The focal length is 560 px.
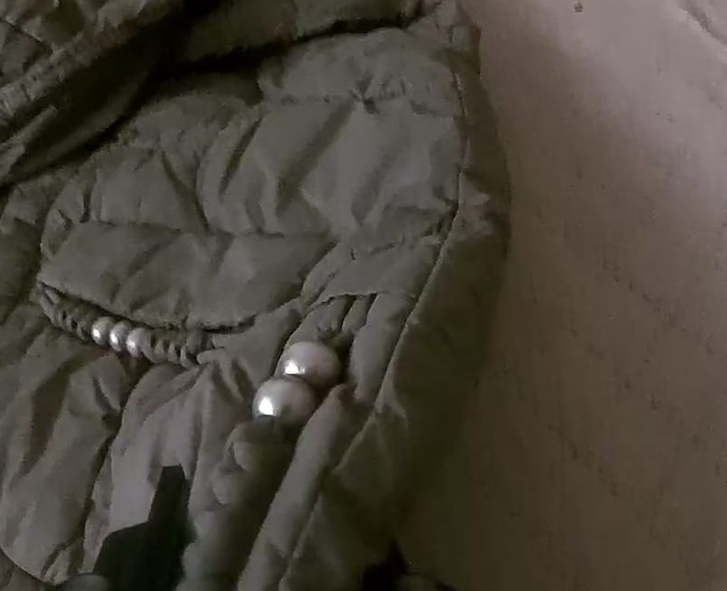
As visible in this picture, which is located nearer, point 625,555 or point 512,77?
point 625,555

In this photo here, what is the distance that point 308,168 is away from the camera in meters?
0.224

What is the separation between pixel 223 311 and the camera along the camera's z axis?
7.78 inches

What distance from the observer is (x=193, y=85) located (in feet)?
0.911

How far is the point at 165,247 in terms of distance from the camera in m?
0.220

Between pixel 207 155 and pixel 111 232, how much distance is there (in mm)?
56

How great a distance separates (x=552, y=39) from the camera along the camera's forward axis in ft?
0.969

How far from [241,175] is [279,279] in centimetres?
6.0

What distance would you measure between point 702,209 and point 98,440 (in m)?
0.271

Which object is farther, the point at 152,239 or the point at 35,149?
the point at 35,149

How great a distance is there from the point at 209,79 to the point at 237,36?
28 mm

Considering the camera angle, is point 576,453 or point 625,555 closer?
point 625,555

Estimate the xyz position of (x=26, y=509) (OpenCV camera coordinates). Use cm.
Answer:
(-12.1, 7.9, 16.9)

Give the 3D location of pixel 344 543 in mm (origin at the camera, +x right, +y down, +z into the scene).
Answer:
(-2, 41, 88)

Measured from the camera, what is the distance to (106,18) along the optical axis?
0.241 m

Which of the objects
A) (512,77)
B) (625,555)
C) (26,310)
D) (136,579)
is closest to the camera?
(136,579)

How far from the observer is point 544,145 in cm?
25.8

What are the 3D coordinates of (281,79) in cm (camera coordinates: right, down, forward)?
(-3.7, -10.8, 26.5)

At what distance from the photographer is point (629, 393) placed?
0.629 feet

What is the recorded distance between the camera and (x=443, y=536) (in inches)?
7.06

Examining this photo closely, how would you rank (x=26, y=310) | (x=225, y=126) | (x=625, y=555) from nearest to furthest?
(x=625, y=555)
(x=26, y=310)
(x=225, y=126)

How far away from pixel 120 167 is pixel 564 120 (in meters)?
0.223

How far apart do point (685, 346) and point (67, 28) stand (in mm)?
338
